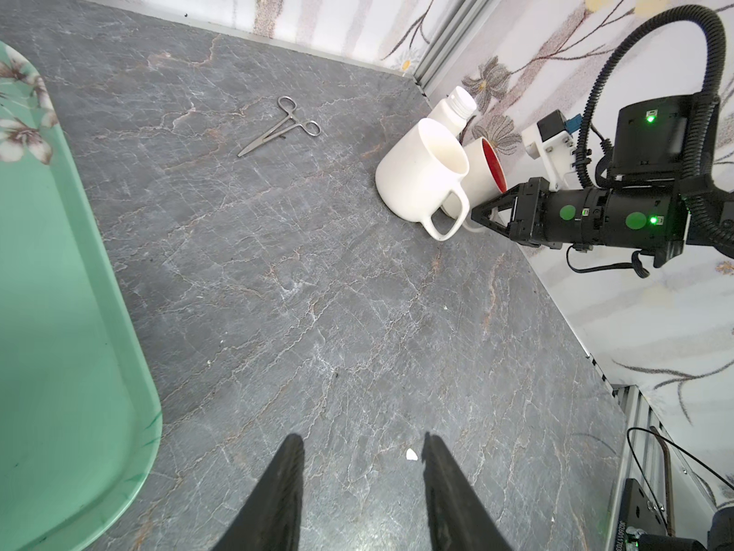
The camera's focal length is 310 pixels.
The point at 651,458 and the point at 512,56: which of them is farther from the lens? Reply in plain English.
Comparing the point at 651,458 with the point at 512,56, the object at greater depth is the point at 512,56.

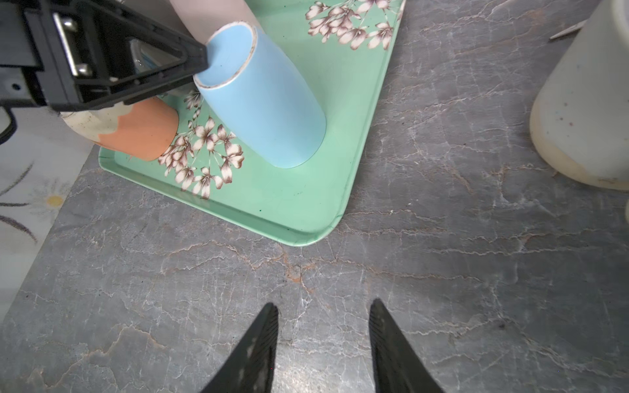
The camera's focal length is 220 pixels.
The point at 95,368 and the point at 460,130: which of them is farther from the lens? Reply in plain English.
Comparing the point at 95,368 with the point at 460,130, the object at greater depth is the point at 95,368.

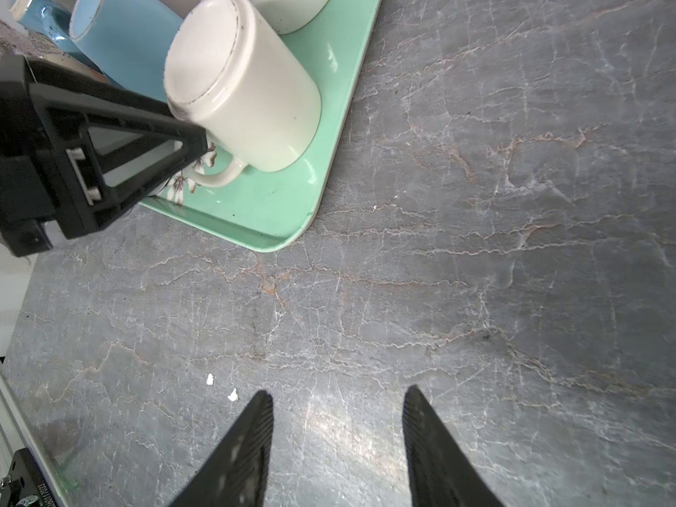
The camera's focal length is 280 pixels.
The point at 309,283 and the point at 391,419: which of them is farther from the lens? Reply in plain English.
Comparing the point at 309,283 with the point at 391,419, the object at greater depth is the point at 309,283.

